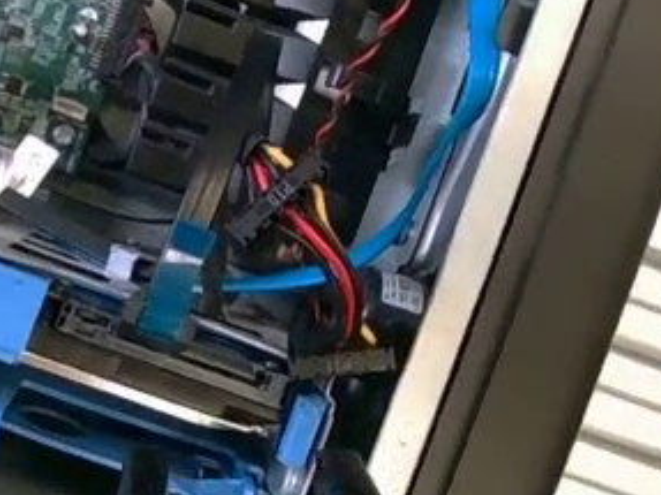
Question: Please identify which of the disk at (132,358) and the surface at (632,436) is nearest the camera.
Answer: disk at (132,358)

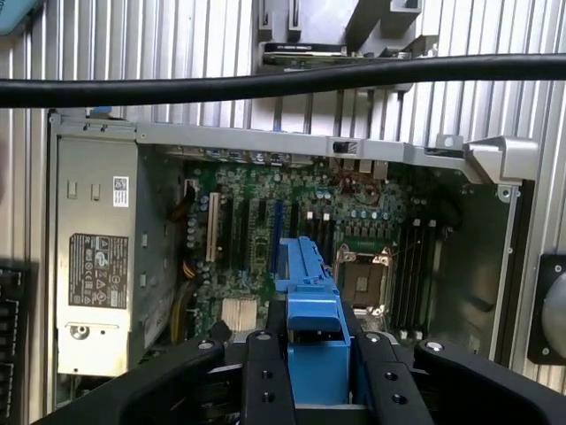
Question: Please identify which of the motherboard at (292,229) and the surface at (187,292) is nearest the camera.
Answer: surface at (187,292)

